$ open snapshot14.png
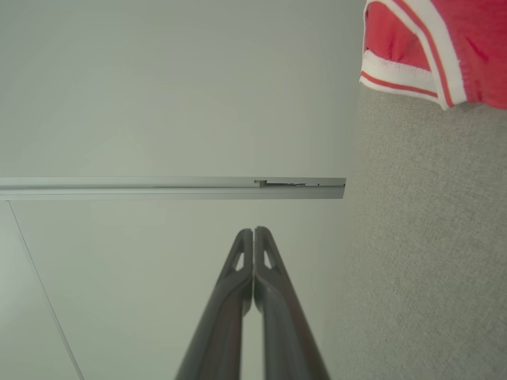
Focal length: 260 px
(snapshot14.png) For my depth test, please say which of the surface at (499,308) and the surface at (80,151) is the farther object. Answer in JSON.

{"value": "surface at (80,151)"}

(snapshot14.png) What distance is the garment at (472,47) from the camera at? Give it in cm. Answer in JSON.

{"value_cm": 13.6}

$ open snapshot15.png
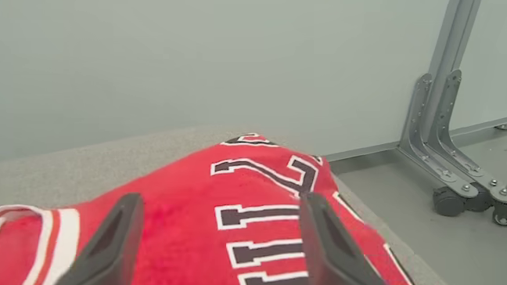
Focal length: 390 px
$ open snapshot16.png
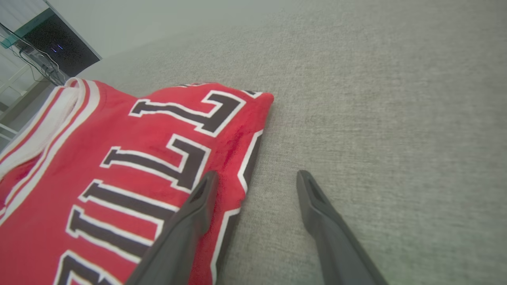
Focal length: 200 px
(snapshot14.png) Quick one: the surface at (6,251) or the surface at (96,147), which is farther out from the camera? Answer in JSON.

{"value": "surface at (6,251)"}

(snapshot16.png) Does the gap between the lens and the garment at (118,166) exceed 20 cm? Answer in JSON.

{"value": false}

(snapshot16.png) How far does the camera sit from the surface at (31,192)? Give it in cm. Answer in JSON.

{"value_cm": 12.1}

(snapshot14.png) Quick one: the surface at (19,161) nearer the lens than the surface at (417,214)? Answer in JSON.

{"value": false}

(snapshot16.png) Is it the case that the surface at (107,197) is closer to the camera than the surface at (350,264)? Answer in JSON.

{"value": false}

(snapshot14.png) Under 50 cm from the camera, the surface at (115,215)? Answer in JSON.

{"value": false}

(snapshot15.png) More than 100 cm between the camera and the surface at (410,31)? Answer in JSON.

{"value": false}

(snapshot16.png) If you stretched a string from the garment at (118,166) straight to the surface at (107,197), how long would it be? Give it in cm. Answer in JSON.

{"value_cm": 1.7}

